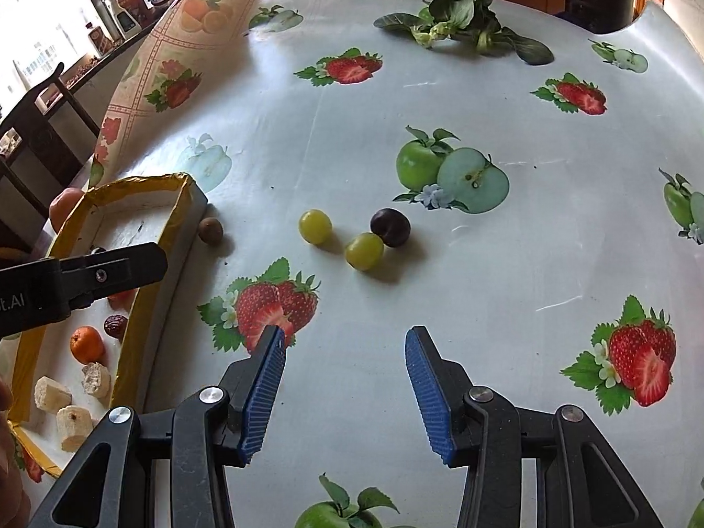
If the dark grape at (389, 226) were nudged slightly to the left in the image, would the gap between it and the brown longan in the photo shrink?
yes
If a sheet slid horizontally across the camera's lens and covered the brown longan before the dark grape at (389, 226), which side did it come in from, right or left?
left
